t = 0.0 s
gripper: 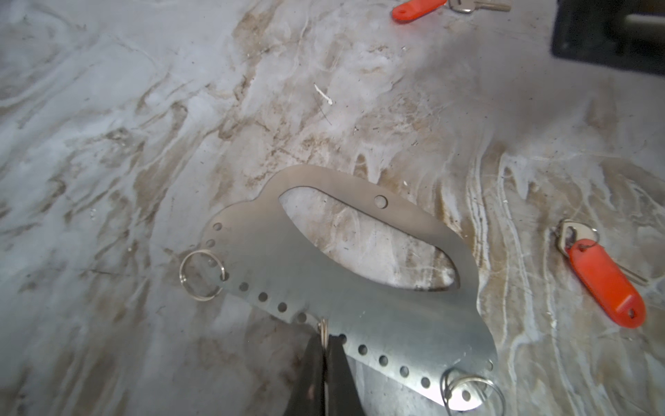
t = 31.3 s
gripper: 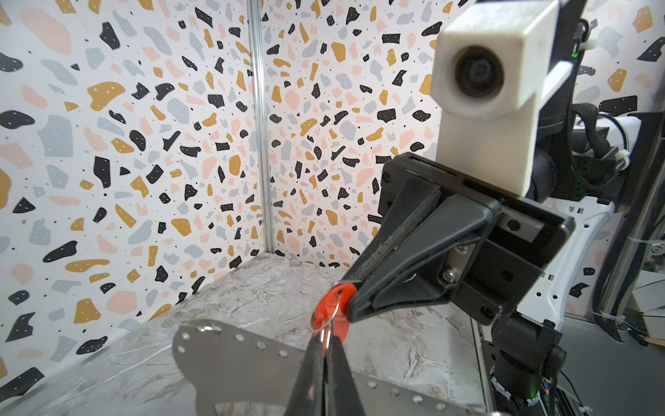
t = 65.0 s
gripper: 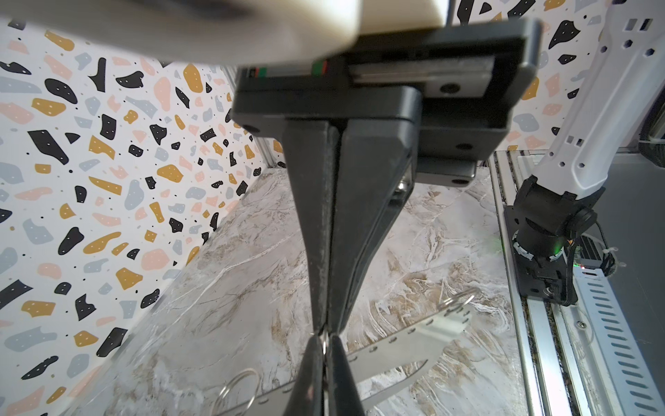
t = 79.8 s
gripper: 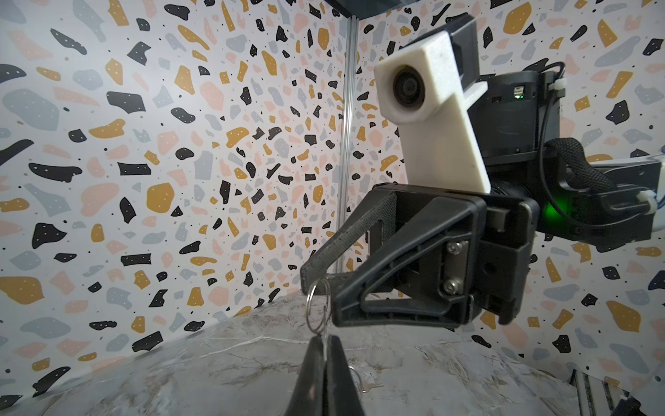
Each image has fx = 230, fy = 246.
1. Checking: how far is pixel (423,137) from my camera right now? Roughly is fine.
14 cm
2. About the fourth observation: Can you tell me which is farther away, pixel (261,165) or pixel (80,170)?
pixel (261,165)
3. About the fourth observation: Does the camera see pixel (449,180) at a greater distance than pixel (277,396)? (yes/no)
no
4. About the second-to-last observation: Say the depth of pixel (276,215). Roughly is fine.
68 cm
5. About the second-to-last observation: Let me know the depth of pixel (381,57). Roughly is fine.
7 cm
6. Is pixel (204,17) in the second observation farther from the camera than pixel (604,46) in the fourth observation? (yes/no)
yes
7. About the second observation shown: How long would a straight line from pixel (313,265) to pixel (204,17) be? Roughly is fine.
76 cm
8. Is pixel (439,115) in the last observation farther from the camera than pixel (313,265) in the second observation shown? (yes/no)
no
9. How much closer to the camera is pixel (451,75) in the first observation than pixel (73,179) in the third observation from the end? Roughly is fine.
28 cm
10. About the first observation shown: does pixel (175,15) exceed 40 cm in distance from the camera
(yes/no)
no
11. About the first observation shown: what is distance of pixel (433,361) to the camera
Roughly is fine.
11 cm
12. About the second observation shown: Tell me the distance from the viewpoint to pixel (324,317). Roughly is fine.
10 cm
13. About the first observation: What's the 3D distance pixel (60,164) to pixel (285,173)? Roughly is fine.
12 cm
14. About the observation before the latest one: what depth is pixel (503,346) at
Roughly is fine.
34 cm
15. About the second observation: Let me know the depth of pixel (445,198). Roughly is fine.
13 cm
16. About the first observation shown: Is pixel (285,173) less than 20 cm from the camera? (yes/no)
yes
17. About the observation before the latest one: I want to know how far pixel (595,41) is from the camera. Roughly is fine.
46 cm
